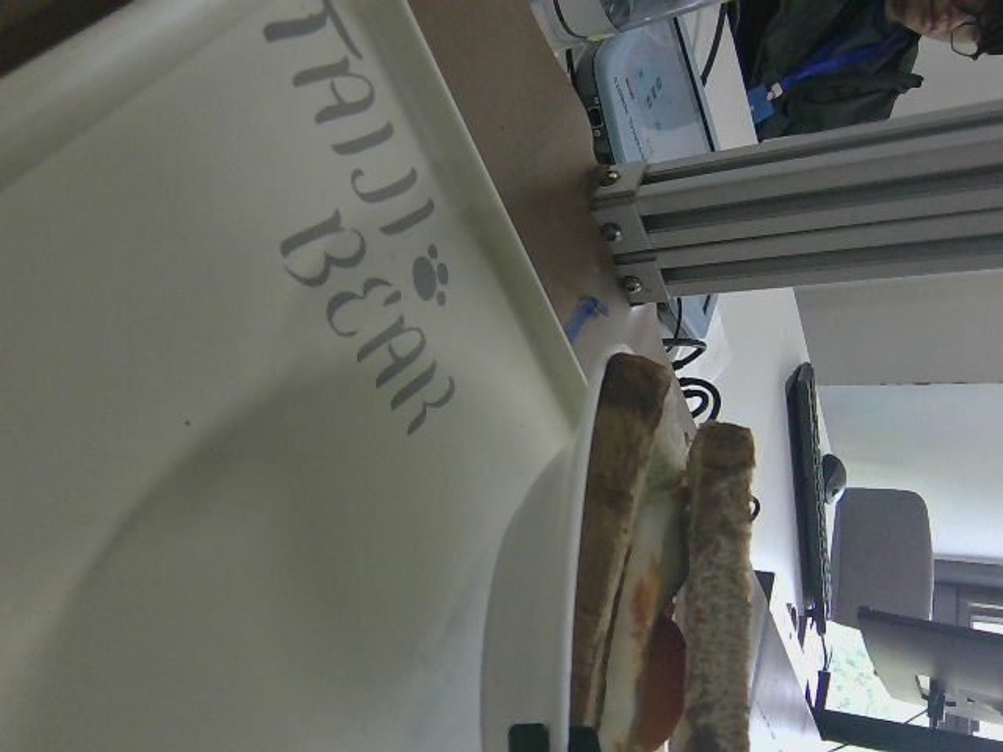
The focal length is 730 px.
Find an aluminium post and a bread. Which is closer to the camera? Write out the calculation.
Aluminium post: at (784, 204), depth ≈ 32.1 cm
Bread: at (715, 597), depth ≈ 18.6 cm
Compare the depths: 18.6 < 32.1
Answer: bread
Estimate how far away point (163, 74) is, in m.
0.167
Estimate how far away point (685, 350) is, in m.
0.607
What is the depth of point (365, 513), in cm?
21.7
